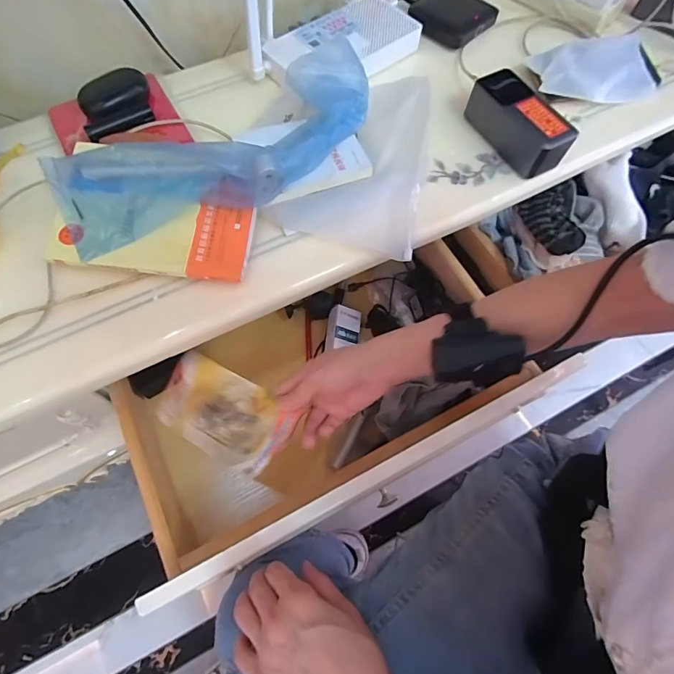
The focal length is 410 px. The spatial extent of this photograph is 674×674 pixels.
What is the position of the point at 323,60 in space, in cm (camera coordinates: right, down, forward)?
(-1.6, -30.5, 45.2)

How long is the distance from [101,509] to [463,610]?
0.749 m

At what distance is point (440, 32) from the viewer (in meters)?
0.606

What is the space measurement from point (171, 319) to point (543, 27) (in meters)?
0.690

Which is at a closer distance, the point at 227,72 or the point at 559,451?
the point at 559,451

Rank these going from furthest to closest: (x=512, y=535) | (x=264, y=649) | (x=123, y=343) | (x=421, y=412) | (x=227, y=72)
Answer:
(x=227, y=72) > (x=421, y=412) > (x=123, y=343) > (x=512, y=535) > (x=264, y=649)

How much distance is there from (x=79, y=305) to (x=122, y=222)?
0.099 metres

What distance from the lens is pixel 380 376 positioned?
0.383m

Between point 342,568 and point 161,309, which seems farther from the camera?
point 342,568

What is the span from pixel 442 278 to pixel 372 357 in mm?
276

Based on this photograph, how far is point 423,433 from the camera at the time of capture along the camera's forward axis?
47.1cm

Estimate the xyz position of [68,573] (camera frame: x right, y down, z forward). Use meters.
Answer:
(-0.498, 0.437, 0.735)

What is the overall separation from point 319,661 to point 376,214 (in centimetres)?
40.9

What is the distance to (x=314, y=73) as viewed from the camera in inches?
17.68

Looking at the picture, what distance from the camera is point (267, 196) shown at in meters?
0.424

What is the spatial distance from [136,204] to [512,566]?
0.487 m

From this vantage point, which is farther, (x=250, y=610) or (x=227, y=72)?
(x=227, y=72)

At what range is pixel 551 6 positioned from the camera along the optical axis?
645 millimetres

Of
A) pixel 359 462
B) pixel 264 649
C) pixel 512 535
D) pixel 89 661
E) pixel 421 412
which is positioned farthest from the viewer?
pixel 89 661

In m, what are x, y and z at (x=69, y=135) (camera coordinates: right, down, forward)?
(-0.332, -0.249, 0.490)

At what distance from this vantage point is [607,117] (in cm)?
56.8

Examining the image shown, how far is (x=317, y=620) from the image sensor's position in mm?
270

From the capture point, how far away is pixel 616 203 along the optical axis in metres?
0.582
